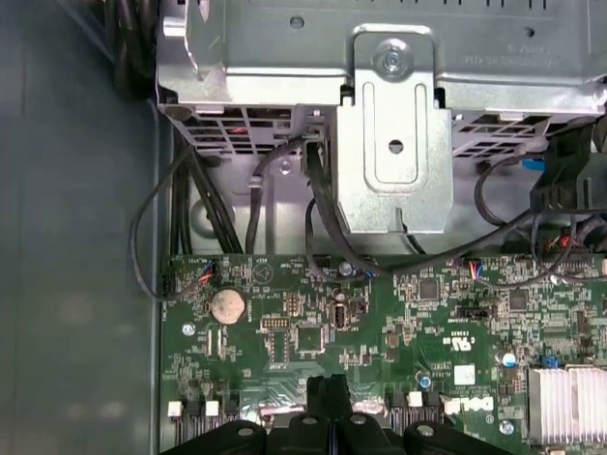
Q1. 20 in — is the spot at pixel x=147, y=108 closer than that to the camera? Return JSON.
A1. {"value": true}

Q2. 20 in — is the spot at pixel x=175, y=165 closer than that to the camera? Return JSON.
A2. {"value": true}

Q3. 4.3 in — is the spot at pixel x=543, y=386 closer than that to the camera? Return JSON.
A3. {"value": false}

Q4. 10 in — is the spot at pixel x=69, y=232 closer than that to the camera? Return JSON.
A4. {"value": true}

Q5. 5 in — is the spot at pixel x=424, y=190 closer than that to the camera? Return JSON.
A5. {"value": false}

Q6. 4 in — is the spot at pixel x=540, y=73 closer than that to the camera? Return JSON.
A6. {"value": false}

